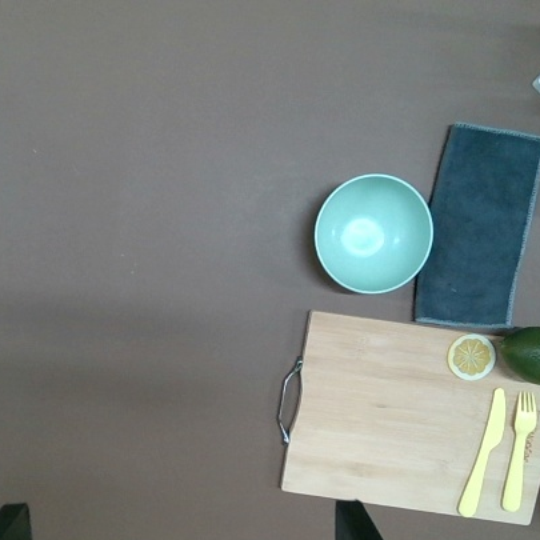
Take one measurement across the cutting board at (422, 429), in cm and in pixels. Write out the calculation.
Physical span ≈ 23.4 cm
Edges: (411, 508), (437, 329)
Span in pixels = √((437 − 411)² + (508 − 329)²) = 181 px
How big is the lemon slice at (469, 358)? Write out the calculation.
Physical span ≈ 5.6 cm
Edges: (455, 373), (487, 340)
Span in pixels = √((487 − 455)² + (373 − 340)²) = 46 px
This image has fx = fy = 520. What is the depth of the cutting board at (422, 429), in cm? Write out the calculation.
Distance = focal length × physical span ÷ span in pixels = 520 × 23.4 ÷ 181 = 67.2 cm
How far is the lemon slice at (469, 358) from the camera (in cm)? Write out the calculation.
Distance = focal length × physical span ÷ span in pixels = 520 × 5.6 ÷ 46 = 63.3 cm
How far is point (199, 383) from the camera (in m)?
0.654
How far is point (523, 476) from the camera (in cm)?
65.1
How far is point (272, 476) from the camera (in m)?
0.668
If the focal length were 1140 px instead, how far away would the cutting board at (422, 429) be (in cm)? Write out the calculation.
Distance = focal length × physical span ÷ span in pixels = 1140 × 23.4 ÷ 181 = 147.4 cm
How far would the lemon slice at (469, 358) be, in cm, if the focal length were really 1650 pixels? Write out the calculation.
Distance = focal length × physical span ÷ span in pixels = 1650 × 5.6 ÷ 46 = 200.9 cm
